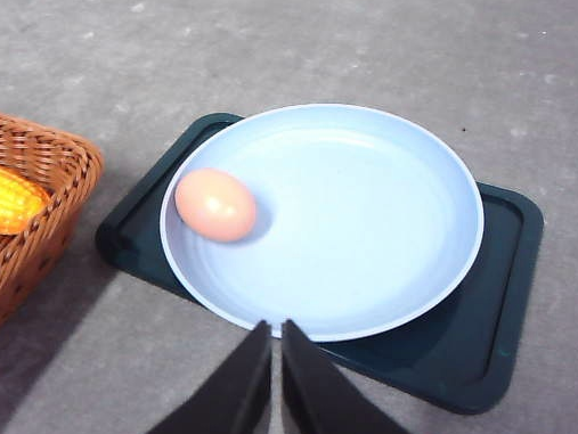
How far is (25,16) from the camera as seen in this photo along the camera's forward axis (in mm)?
556

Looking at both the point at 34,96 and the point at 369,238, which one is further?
the point at 34,96

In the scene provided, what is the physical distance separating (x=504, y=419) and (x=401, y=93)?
27.8 centimetres

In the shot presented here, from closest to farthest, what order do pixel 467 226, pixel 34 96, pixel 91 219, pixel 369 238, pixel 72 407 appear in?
pixel 72 407
pixel 467 226
pixel 369 238
pixel 91 219
pixel 34 96

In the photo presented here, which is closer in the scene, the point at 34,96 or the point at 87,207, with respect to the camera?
the point at 87,207

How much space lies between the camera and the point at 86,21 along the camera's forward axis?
1.794 feet

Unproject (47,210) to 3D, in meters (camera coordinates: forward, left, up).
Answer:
(0.286, 0.135, 0.004)

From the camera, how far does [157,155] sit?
405 millimetres

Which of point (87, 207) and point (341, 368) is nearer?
point (341, 368)

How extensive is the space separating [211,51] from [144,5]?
0.423 feet

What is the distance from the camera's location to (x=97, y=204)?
37.1 centimetres

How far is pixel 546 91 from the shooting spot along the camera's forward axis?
1.460 feet

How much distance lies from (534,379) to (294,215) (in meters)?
0.168

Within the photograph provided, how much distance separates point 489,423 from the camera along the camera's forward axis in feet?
0.875

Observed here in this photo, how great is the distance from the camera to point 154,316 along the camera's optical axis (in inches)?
12.20

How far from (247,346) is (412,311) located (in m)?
0.184

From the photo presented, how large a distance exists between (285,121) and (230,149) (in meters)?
0.048

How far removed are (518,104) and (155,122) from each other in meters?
0.303

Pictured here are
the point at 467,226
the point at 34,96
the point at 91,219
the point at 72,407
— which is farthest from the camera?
the point at 34,96

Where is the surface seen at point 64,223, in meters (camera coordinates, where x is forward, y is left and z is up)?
(0.289, 0.127, -0.004)

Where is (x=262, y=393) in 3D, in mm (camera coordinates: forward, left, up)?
(91, 5, -31)

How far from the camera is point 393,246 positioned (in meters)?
0.326

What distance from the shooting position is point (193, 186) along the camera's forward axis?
31.9cm
